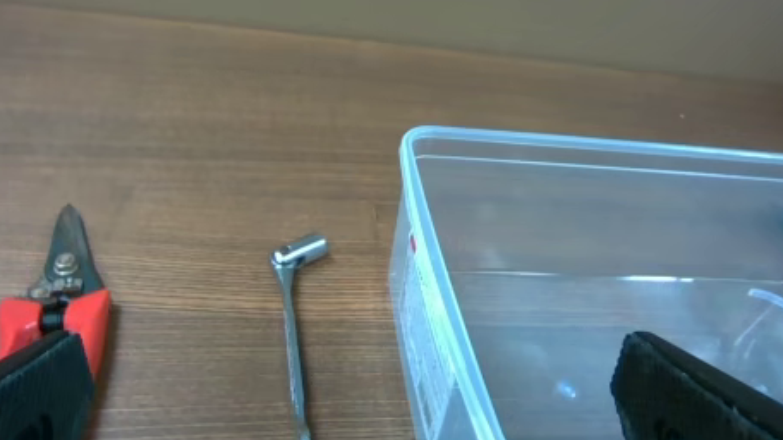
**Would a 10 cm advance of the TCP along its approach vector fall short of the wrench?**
Yes

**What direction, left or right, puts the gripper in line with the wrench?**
Left for the wrench.

